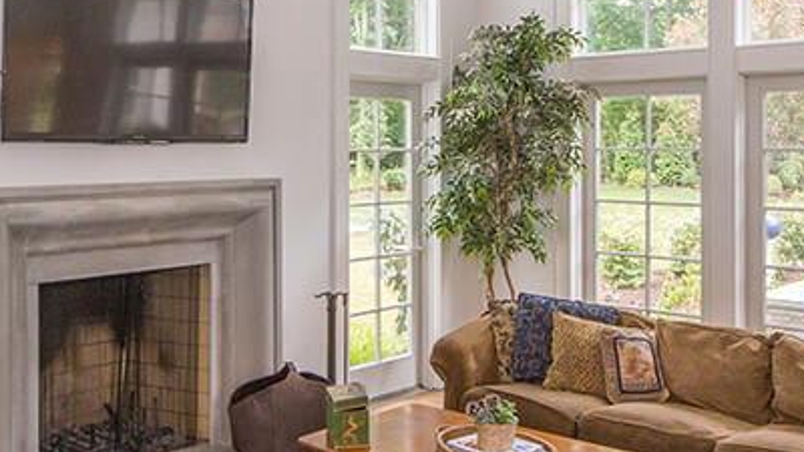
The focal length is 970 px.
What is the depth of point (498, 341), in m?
4.570
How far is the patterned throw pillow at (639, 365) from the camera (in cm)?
418.4
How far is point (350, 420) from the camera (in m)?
3.482
